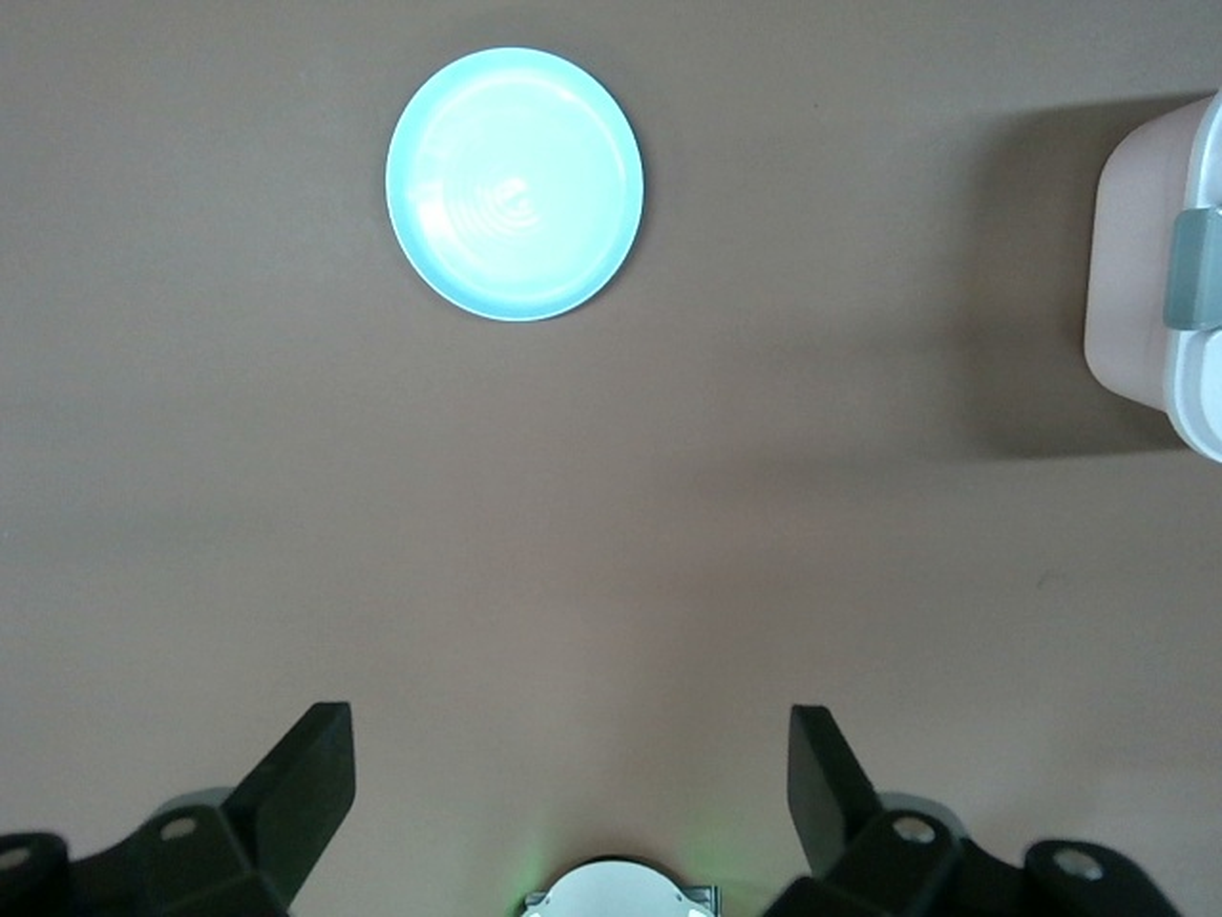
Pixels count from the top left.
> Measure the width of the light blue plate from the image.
7.2 in
